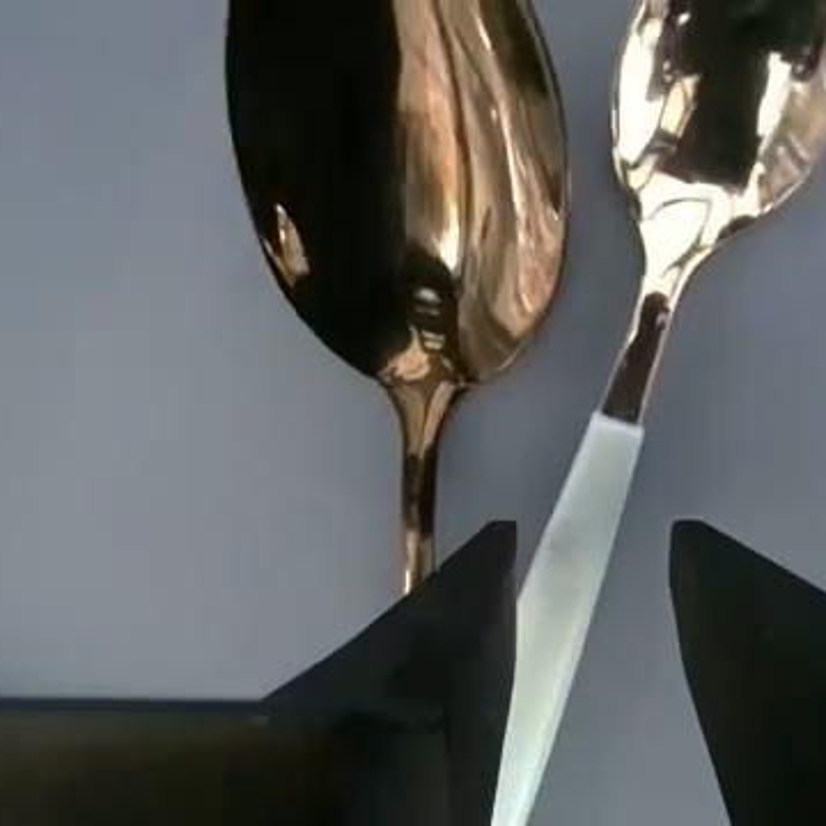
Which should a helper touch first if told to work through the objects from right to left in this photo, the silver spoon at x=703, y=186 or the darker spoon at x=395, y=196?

the silver spoon

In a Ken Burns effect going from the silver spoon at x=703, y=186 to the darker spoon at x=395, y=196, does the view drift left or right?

left

